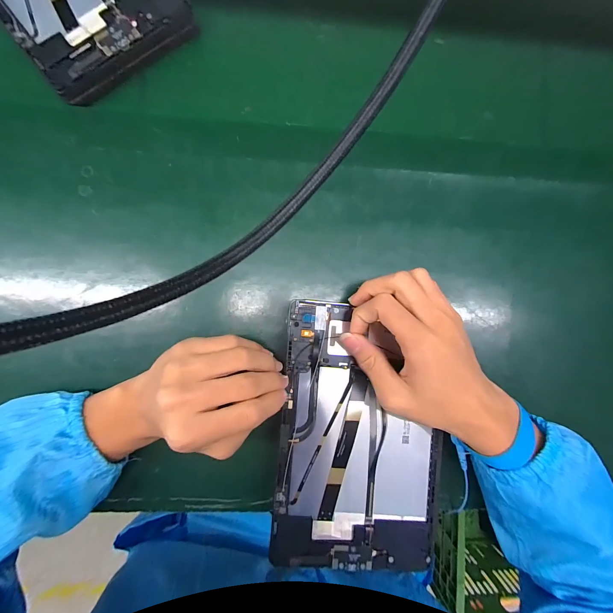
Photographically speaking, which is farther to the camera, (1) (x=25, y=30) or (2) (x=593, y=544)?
(1) (x=25, y=30)

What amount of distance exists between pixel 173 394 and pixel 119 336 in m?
0.135

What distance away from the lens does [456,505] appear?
0.305 m

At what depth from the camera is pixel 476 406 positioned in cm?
24.2

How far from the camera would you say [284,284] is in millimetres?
307

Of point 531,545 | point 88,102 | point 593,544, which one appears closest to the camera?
point 593,544

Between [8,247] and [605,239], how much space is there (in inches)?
24.79

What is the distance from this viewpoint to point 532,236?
12.82 inches

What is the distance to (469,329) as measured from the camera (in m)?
0.320

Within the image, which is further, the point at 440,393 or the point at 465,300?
the point at 465,300

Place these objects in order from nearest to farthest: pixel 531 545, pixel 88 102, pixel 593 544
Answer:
pixel 593 544 → pixel 531 545 → pixel 88 102

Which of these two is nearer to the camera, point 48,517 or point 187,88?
point 48,517

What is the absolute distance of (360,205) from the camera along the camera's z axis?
1.020 ft

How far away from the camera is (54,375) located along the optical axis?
11.30 inches

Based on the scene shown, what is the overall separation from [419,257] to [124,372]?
32.2cm

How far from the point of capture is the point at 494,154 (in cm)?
32.9

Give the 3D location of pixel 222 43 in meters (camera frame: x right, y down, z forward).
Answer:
(-0.090, -0.283, 0.320)

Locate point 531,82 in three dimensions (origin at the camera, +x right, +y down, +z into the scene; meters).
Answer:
(0.254, -0.253, 0.336)

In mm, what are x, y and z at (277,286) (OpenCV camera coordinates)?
(-30, -21, 307)

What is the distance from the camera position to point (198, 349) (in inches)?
8.77

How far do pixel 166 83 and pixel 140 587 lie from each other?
1.663ft

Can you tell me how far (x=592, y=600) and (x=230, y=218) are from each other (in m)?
0.475

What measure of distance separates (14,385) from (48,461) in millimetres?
103
